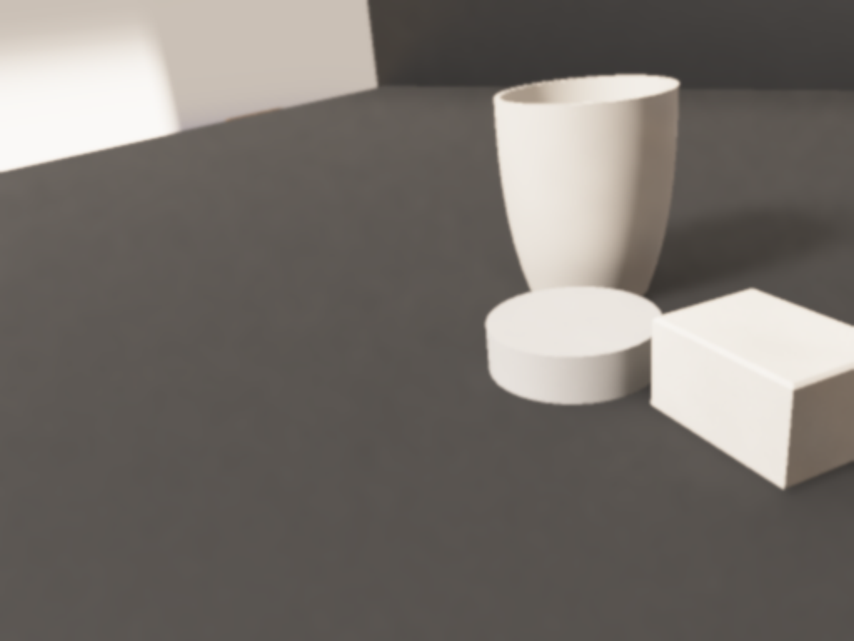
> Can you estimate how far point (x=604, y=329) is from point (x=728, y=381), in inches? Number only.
2.3
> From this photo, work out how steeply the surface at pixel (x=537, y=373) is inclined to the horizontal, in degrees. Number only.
90
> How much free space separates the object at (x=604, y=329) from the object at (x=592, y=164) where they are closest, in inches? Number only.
0.5
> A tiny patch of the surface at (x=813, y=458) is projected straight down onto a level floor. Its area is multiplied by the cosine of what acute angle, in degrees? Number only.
90
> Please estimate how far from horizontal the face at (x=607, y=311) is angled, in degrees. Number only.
0
